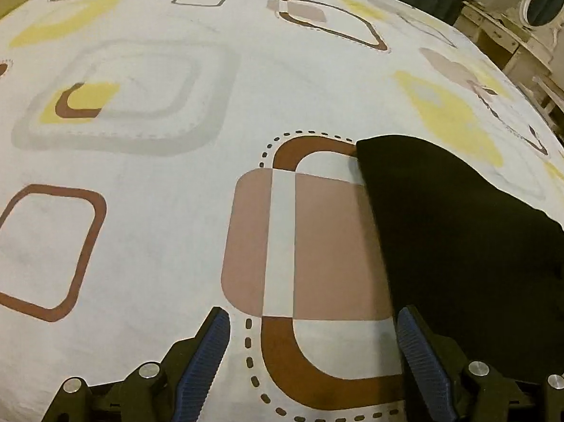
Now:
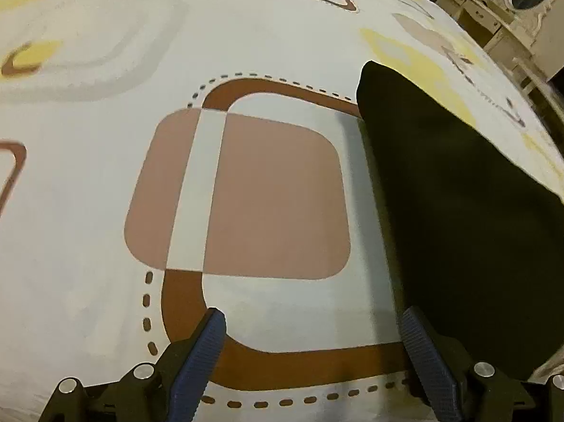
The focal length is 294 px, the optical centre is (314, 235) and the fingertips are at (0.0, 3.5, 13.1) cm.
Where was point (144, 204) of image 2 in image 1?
[236, 259]
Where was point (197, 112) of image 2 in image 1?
[269, 171]
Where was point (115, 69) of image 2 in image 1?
[181, 122]
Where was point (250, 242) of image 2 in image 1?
[329, 291]
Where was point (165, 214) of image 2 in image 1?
[256, 267]
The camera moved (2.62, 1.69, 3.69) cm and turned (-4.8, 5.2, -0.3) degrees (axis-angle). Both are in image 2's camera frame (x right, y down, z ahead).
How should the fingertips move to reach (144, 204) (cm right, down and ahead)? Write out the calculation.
In image 1: (236, 259)
Lens distortion: too large to triangulate
Depth by eye ≈ 13.8 cm
Right of the camera ≈ -9.1 cm
Down from the camera ≈ -1.7 cm
Offset = (right, down, depth) - fingertips = (-9.1, -1.7, 13.8) - (0.0, 3.5, 13.1) = (-9.1, -5.2, 0.7) cm
Would closing now pinch that exact spot? no
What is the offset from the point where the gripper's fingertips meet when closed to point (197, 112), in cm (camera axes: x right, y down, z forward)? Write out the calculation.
In image 1: (269, 171)
Lens distortion: too large to triangulate
Depth by eye ≈ 17.9 cm
Right of the camera ≈ -8.1 cm
Down from the camera ≈ -8.6 cm
Offset = (right, down, depth) - fingertips = (-8.1, -8.6, 17.9) - (0.0, 3.5, 13.1) = (-8.1, -12.1, 4.8) cm
Would closing now pinch that exact spot? no
